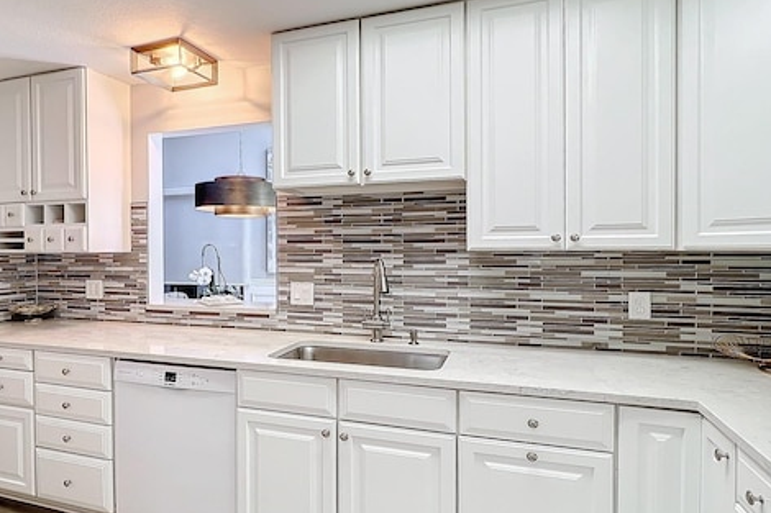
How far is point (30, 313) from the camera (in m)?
3.184
